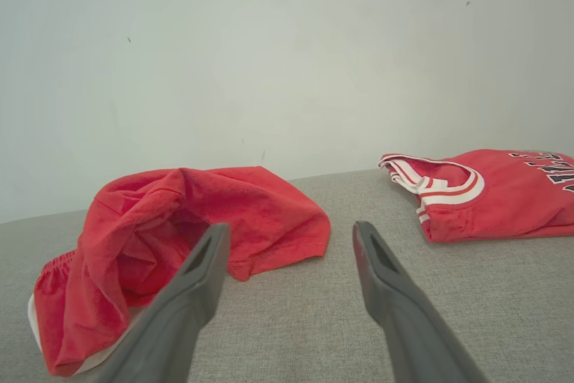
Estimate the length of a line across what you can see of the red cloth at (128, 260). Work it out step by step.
Physical size: about 23.0 cm
Endpoints: (34, 305), (289, 184)
Size in pixels = sqrt((289 - 34)^2 + (305 - 184)^2) = 282 px
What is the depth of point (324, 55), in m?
0.540
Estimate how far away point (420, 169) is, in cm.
37.1
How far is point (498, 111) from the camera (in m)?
0.565
